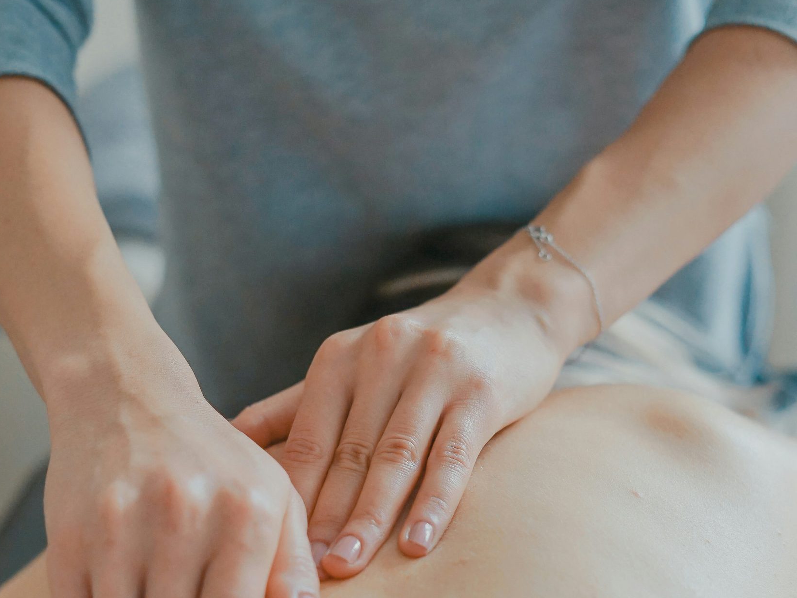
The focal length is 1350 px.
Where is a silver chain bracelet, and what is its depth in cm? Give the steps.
Location: (545, 255)
Opposite edges: (530, 222), (603, 329)
Apparent size = sqrt((603 - 530)**2 + (329 - 222)**2) = 130 px
Real size ~ 5.8 cm
Distance = focal length * real size / apparent size = 1350 * 5.8 / 130 = 60.2 cm
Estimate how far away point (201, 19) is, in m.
0.714
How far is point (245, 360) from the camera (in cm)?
79.5
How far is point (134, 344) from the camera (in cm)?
50.8
